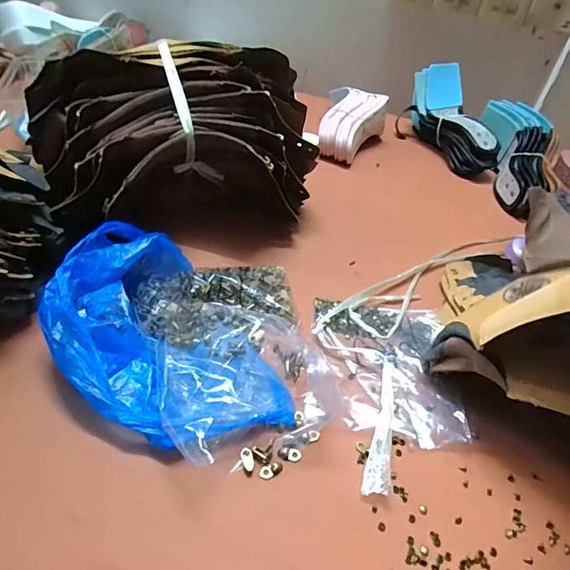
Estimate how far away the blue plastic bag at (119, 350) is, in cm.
36.9
